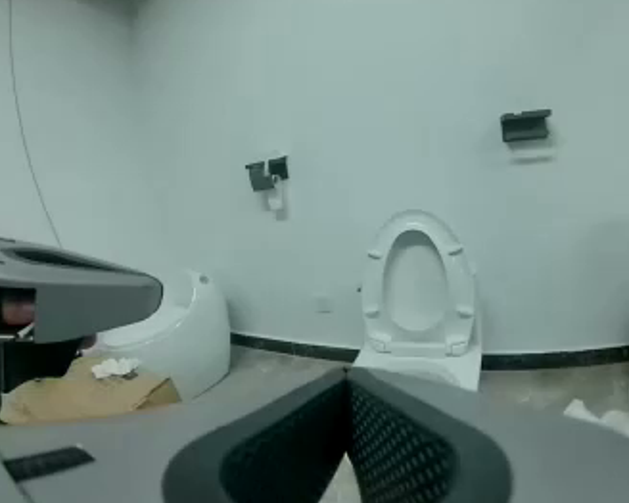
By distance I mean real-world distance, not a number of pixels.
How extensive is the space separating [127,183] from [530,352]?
2441 millimetres

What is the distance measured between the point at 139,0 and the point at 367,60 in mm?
1847

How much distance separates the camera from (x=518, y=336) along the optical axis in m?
1.06

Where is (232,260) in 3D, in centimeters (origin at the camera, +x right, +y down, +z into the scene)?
(-47.3, 5.4, 167.7)

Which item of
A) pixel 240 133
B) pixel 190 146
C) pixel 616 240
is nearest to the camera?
pixel 616 240

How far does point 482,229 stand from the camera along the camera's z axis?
1006mm

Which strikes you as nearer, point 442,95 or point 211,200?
point 442,95

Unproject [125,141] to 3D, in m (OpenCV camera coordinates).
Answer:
(-1.265, -0.692, 1.680)

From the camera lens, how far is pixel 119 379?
85.7 centimetres

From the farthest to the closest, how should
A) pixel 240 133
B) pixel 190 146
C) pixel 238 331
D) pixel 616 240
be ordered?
pixel 238 331 → pixel 190 146 → pixel 240 133 → pixel 616 240

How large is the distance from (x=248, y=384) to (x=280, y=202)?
954mm

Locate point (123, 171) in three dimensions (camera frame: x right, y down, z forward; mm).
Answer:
(-1257, -487, 1697)

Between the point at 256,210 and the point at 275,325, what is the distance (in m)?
0.67

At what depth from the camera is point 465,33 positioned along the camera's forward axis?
0.80 metres

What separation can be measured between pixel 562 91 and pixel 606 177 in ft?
1.18

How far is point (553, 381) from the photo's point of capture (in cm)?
94.6

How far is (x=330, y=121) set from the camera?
1159 mm

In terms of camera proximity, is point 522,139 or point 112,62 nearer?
point 522,139

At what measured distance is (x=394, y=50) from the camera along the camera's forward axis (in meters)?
0.94

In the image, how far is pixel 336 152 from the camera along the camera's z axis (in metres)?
1.19

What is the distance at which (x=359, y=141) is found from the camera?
1128 millimetres

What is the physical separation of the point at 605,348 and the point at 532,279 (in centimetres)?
50.5

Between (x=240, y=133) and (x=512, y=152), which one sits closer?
(x=512, y=152)
